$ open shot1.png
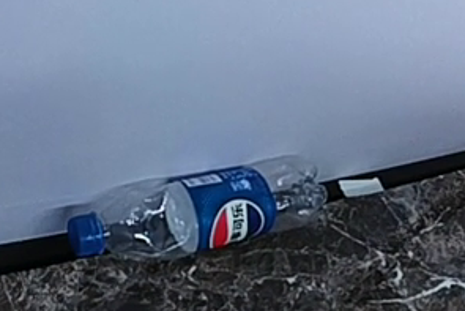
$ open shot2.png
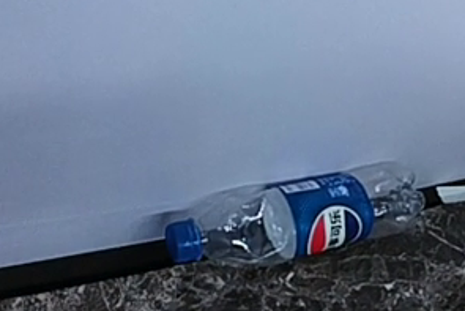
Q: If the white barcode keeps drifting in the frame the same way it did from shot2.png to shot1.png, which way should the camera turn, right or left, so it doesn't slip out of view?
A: left
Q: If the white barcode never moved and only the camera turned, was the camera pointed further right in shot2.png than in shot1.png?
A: no
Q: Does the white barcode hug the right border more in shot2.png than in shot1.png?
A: yes
